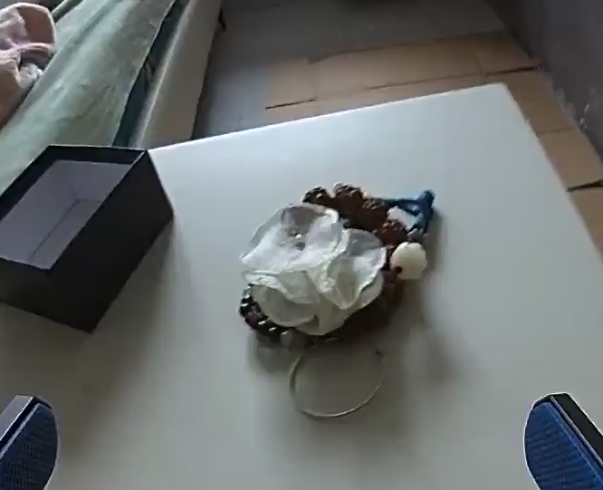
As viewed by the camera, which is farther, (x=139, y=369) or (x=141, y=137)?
(x=141, y=137)

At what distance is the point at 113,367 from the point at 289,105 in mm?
1089

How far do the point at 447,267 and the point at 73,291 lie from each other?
21.8cm

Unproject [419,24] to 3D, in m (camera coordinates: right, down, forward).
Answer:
(0.341, -0.628, 1.488)

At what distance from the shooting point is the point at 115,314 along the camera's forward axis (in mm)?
338

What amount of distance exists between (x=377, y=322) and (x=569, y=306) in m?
0.104

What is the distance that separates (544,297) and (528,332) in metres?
0.025

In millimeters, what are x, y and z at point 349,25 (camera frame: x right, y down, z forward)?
(146, -647, 1560)

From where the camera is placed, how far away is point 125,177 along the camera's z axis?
1.117 ft

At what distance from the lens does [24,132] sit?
22.09 inches

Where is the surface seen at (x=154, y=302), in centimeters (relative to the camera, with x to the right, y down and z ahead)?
(-9.2, 3.6, 34.0)

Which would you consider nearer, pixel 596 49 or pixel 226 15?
pixel 596 49

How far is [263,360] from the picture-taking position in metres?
0.293

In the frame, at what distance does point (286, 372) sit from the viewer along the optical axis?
0.285 m

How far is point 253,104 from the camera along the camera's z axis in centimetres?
134.9

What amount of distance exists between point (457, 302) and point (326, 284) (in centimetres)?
7.7

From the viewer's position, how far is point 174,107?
1006 millimetres

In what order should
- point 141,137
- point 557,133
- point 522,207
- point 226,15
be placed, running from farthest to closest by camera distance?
point 226,15
point 557,133
point 141,137
point 522,207

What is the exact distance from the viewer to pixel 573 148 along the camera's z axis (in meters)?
1.001

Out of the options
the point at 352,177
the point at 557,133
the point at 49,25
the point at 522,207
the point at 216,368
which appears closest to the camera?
the point at 216,368

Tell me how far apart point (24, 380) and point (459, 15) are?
1.545 m

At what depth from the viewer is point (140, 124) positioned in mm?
854

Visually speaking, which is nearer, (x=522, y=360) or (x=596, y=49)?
(x=522, y=360)
